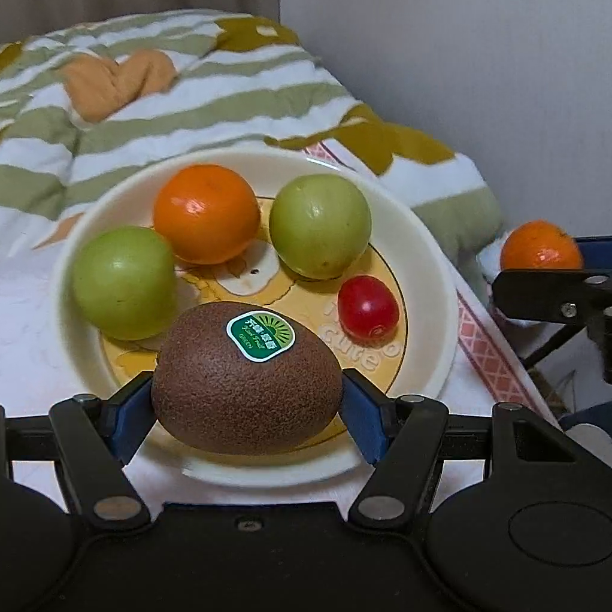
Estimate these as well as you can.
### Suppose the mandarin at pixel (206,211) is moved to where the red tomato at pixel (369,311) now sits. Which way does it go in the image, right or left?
right

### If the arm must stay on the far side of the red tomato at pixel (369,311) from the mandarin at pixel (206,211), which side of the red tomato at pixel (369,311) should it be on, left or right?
right

